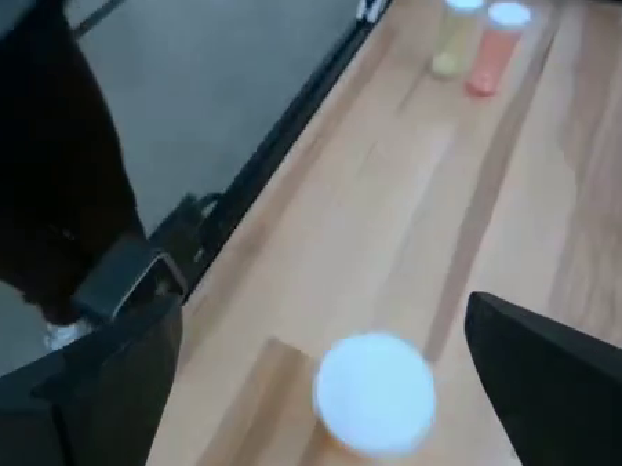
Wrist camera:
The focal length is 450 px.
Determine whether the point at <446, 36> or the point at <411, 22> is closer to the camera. The point at <446, 36>.
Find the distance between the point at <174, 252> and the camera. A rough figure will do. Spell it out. Twenty-three centimetres.
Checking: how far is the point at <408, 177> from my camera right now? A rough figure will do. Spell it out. Thirty-one centimetres.
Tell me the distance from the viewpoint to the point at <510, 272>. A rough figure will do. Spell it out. Twenty-seven centimetres.
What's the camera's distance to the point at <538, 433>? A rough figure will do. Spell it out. Eight centimetres.
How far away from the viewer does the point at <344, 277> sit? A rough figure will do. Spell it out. Twenty-seven centimetres.
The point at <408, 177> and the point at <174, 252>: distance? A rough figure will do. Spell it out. Seventeen centimetres.
